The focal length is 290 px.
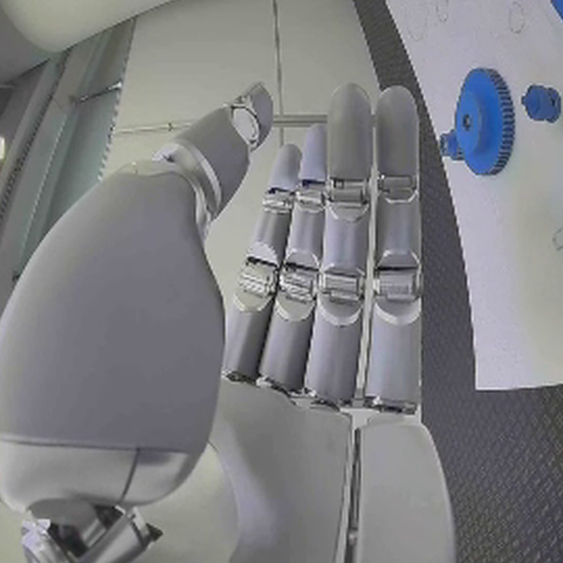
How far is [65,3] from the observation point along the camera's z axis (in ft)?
2.677

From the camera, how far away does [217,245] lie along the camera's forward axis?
977mm

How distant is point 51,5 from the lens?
795 millimetres

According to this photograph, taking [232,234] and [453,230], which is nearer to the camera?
[453,230]

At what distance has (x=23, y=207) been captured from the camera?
129.0cm

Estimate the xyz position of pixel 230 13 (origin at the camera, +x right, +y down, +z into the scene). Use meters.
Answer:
(-0.203, -1.083, 1.160)

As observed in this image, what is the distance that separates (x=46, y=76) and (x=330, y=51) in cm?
174.4

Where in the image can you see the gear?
(484, 117)

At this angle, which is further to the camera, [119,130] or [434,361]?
[119,130]

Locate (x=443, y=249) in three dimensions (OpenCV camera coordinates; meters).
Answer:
(0.178, -0.021, 0.295)

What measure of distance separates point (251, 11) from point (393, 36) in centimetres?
119.1

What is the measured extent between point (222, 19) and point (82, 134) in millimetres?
1083

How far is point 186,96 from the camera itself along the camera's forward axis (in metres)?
1.146

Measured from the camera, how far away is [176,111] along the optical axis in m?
1.144

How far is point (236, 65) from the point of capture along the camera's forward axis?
1.139 metres

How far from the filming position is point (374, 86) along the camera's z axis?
3.566 feet

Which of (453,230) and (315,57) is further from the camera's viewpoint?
(315,57)

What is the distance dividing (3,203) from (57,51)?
88.7cm
